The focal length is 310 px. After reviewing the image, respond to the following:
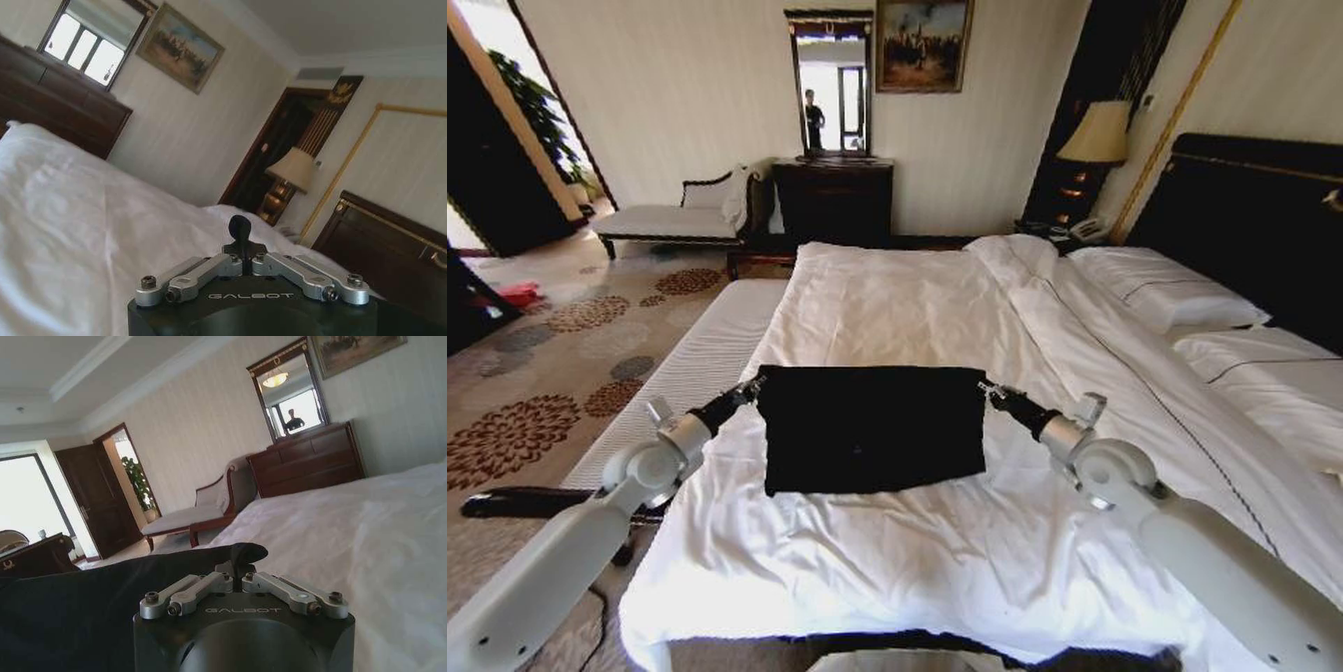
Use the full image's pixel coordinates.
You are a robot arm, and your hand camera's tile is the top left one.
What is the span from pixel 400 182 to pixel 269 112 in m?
2.12

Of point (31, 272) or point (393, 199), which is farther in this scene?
point (393, 199)

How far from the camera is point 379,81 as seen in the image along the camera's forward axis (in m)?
2.79

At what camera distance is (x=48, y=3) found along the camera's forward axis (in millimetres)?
2825

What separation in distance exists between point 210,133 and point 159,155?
673 mm

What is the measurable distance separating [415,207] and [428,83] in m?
1.03

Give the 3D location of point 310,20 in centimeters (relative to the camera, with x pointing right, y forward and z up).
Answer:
(85.7, 306.2, 144.0)

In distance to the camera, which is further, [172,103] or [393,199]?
[172,103]

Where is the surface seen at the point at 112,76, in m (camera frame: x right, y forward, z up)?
(-1.123, 3.162, 0.924)

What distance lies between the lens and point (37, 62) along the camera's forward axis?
2521 mm

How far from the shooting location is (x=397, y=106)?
2.50 meters

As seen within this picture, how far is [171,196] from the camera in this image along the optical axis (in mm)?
1671

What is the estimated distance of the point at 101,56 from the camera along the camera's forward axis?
121.61 inches

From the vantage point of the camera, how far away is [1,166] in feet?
2.78

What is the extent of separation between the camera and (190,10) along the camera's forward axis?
3.33 meters

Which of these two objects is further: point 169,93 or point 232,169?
point 232,169

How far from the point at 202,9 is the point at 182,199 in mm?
2167
